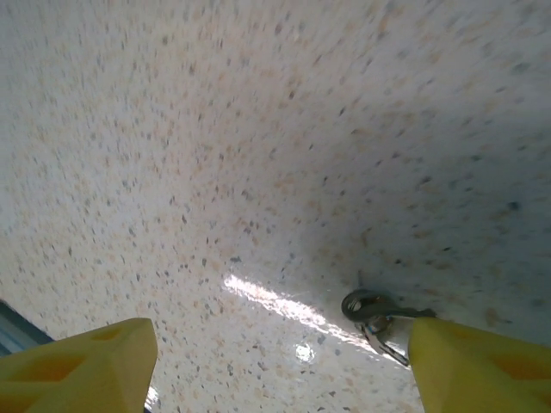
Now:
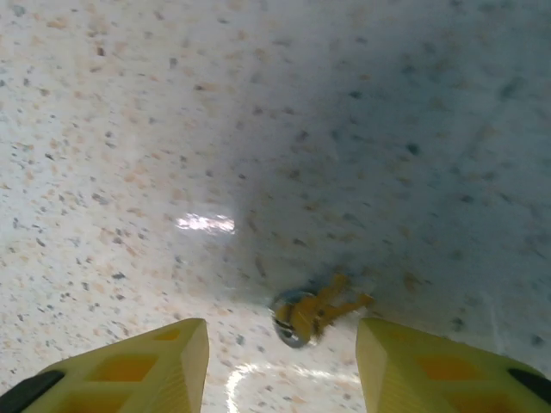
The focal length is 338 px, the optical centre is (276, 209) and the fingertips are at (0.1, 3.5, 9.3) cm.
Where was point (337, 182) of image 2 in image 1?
[445, 220]
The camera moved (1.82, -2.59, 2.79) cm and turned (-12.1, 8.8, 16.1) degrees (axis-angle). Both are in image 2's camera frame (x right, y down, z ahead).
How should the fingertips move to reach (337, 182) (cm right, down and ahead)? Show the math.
Same point in image 1: (445, 220)
Lens distortion: small
Without the rotation = (445, 220) rotated by (12.1, -8.8, -16.1) degrees = (375, 111)
Disparity in y = 111 - 182 = -71 px
Pixels from centre = 111 - 209 = -98 px
Depth = (focal length · move down - pixels from centre · move ahead) / disparity = (338 · (-2.59) - (-98) · 2.79) / (-71) = (-875.42 - (-273.42)) / (-71) = -602 / (-71) = 8.5 cm
Right of the camera = (x - centre x) · depth / focal length = (337 - 276) · 8.5 / 338 = 1.5 cm
Down from the camera = (y - centre y) · depth / focal length = (182 - 209) · 8.5 / 338 = -0.7 cm
Offset = (right, down, depth) - fingertips = (1.5, -0.7, 8.5) - (0.1, 3.5, 9.3) = (1.4, -4.2, -0.8) cm
Would closing now pinch that exact spot? no
